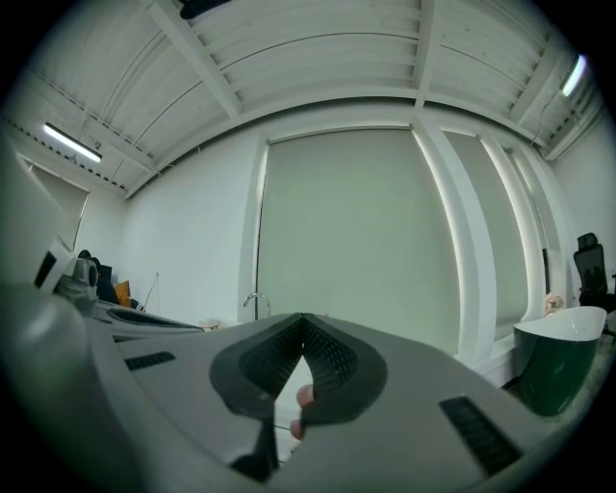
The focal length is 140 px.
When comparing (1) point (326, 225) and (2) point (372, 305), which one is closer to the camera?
(2) point (372, 305)

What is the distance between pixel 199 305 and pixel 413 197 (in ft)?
5.938

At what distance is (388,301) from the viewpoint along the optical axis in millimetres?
822

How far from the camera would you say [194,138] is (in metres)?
1.241

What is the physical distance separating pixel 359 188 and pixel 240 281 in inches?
42.71

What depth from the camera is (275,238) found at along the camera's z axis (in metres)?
1.089

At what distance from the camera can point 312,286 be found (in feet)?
3.122

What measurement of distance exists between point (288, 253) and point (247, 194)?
0.553 metres

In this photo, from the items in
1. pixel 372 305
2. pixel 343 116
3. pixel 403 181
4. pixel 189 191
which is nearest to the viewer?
pixel 372 305

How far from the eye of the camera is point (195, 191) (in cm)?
121.9

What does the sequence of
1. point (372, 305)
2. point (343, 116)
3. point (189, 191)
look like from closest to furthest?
point (372, 305)
point (343, 116)
point (189, 191)

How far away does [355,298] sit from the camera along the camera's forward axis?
87.3 centimetres

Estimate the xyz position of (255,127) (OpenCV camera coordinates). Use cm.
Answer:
(-55.5, -123.5, 124.9)

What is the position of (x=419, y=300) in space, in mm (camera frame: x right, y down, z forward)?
(723, 370, 775)

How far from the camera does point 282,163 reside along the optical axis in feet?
4.079

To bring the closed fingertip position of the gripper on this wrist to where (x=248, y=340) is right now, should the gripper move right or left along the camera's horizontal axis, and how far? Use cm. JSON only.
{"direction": "left", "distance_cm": 2.2}

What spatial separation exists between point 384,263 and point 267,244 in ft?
2.793

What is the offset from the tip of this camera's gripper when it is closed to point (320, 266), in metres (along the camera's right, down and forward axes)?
(0.095, 0.097, 0.862)

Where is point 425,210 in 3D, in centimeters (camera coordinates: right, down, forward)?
(86.7, -24.8, 88.3)

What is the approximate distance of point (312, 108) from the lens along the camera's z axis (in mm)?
1141

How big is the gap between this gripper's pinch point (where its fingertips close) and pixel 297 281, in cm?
89.9

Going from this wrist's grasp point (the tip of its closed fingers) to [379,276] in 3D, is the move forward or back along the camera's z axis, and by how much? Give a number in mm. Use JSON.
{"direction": "forward", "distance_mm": 763}

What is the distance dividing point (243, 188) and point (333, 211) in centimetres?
73.1

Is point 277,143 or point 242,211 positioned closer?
point 242,211

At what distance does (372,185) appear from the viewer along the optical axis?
3.321 feet

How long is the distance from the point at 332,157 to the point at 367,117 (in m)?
0.573

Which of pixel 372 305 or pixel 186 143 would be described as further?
pixel 186 143
